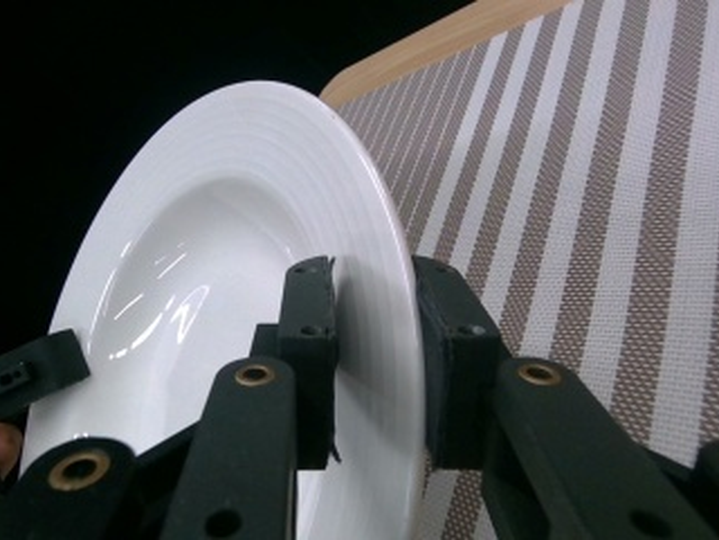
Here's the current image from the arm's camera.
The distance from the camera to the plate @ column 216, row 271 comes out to 7.6 inches.
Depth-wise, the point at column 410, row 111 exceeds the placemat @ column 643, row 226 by 6.0 inches.
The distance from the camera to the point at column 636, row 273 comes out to 6.7 inches.
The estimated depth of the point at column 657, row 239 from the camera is 6.7 inches.
